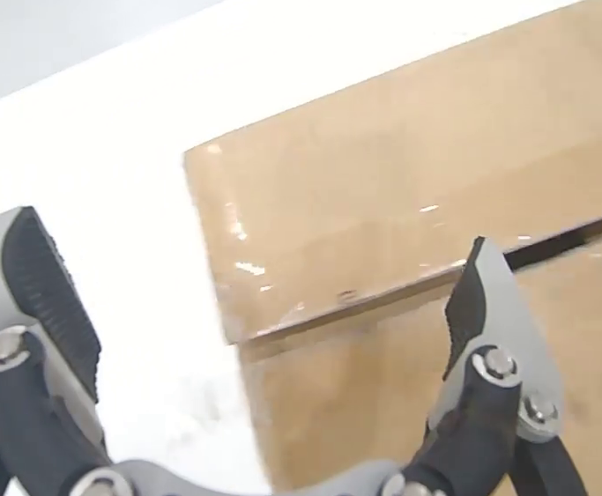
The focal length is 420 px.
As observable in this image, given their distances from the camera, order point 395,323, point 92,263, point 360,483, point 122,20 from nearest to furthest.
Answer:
point 360,483, point 395,323, point 92,263, point 122,20

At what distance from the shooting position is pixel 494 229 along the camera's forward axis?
0.205 m

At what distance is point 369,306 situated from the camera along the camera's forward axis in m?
0.203

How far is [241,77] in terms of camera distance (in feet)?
1.393

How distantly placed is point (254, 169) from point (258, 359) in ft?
0.317

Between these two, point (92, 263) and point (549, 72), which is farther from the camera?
point (92, 263)

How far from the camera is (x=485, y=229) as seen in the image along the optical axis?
20.5 cm

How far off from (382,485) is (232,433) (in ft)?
1.018

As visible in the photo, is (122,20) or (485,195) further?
(122,20)

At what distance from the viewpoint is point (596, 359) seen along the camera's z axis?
18.9 centimetres

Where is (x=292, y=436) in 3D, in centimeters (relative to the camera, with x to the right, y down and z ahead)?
(-0.4, 8.6, 19.8)

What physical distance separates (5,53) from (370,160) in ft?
5.213

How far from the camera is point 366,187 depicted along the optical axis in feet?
0.704

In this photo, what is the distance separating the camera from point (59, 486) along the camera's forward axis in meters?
0.062

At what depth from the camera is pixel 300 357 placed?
0.667 feet

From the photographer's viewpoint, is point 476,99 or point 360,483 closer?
point 360,483

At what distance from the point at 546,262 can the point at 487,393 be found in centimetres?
14.4

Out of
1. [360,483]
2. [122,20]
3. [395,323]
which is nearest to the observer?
[360,483]

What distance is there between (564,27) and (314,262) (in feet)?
0.615

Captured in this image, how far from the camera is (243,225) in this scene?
21.6 centimetres

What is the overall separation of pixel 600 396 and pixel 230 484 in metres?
0.266

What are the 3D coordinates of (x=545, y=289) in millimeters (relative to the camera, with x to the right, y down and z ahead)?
(109, 18, 198)

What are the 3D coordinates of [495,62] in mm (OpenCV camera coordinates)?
(104, -99, 225)
